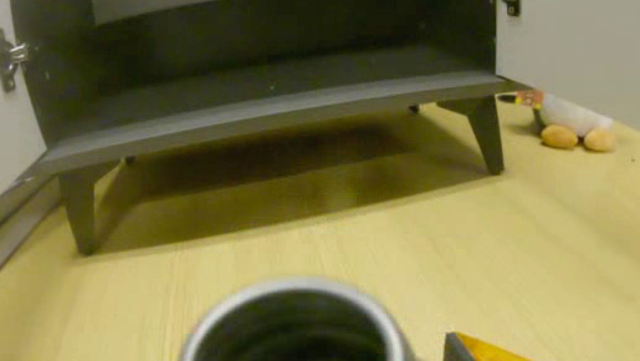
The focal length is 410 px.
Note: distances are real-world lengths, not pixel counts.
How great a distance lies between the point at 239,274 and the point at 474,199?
0.765 feet

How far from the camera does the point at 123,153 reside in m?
0.289

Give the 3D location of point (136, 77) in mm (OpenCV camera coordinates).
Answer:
(-256, -157, 490)

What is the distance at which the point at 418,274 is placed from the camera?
0.292 metres

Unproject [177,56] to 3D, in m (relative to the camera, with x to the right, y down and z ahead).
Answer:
(-0.196, -0.187, 0.489)

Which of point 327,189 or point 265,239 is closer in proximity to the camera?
point 265,239

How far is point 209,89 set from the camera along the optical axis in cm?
39.4

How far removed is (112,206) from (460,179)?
0.406 m

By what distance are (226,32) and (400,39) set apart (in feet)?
0.797

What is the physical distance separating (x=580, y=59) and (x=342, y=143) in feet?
1.065

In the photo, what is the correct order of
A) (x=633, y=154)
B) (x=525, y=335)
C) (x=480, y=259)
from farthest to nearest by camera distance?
(x=633, y=154) → (x=480, y=259) → (x=525, y=335)

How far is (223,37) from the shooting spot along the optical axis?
0.489m

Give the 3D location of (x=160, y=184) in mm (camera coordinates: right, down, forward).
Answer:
(-200, 7, 470)

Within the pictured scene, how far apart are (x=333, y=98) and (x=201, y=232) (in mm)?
192

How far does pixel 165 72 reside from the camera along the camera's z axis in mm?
496

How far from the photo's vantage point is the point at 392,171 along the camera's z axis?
0.436m

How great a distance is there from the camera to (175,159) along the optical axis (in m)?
0.529

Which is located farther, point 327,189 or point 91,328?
point 327,189

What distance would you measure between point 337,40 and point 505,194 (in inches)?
12.84

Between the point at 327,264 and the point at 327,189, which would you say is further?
the point at 327,189

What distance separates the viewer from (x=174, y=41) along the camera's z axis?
0.478 metres

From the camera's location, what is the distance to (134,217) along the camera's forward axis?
411 mm

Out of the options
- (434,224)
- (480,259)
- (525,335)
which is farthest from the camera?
(434,224)
